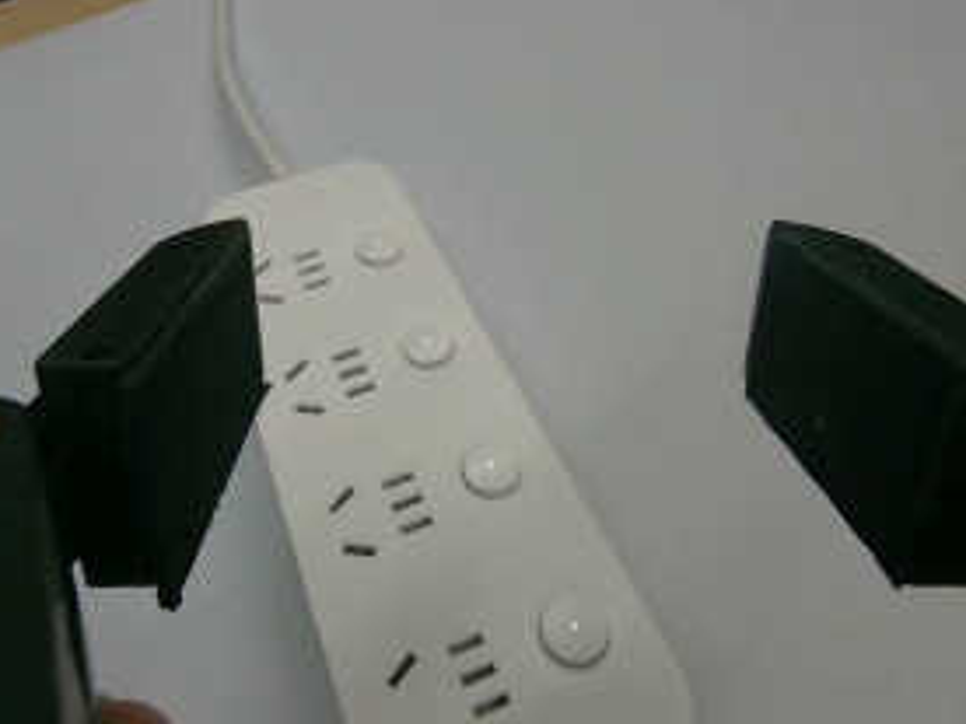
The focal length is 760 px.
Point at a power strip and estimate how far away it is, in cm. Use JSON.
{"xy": [446, 463], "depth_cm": 18.9}
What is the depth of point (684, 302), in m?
0.264
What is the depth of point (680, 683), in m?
0.153
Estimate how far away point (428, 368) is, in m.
0.208
